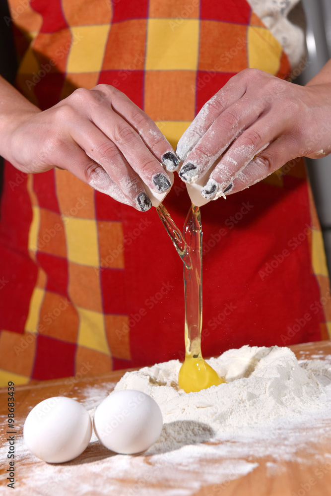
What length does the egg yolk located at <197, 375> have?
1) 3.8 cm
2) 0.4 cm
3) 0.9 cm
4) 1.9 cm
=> 1
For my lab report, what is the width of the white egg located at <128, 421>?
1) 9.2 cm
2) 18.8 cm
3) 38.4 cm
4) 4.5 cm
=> 4
